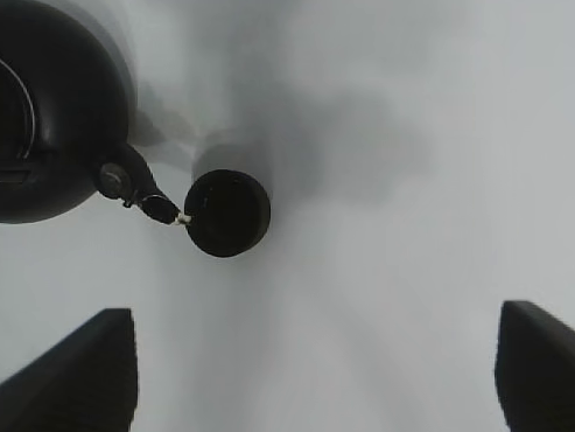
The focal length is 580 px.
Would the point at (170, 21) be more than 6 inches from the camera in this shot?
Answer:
Yes
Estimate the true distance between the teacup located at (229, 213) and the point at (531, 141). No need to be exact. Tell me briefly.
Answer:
roughly 6 inches
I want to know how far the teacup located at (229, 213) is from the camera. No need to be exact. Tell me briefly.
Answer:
12 inches, roughly.
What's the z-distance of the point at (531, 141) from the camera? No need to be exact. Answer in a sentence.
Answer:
Its depth is about 12 inches.
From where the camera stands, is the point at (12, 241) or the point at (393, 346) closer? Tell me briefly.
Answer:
The point at (393, 346), by the look of it.
